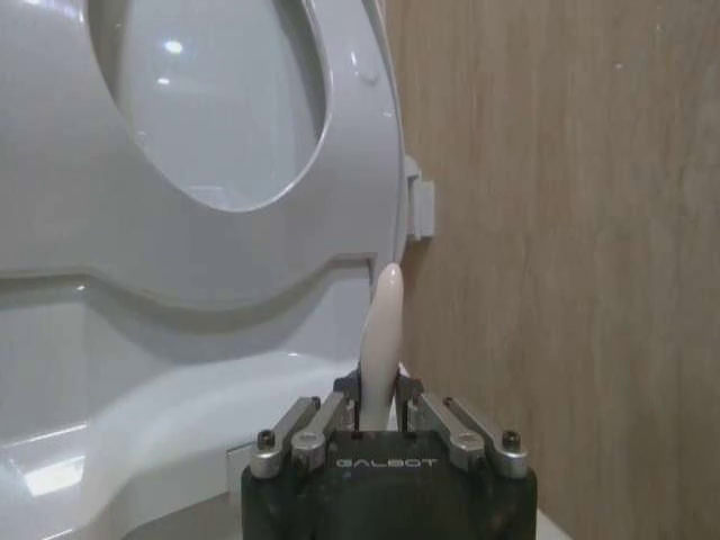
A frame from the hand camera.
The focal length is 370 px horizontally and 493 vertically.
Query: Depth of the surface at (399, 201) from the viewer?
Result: ~16.0 in
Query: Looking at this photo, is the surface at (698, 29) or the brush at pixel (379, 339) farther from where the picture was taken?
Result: the surface at (698, 29)
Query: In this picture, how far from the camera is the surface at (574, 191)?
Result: ~20.9 in
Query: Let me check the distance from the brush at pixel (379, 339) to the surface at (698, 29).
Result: ~20.0 in
